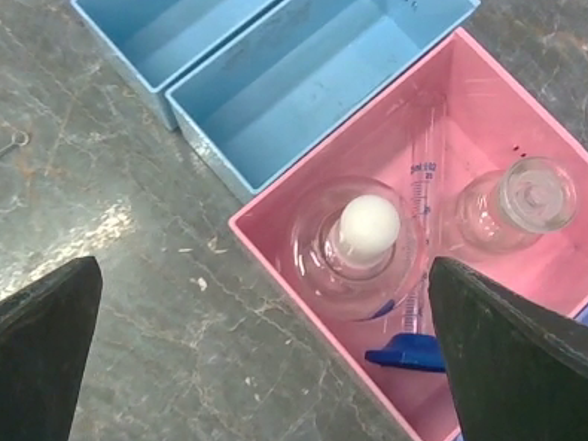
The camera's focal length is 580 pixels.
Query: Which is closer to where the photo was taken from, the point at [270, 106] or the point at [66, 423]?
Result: the point at [66, 423]
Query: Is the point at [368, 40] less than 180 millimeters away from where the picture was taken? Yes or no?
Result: no
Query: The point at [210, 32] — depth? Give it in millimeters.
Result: approx. 385 millimeters
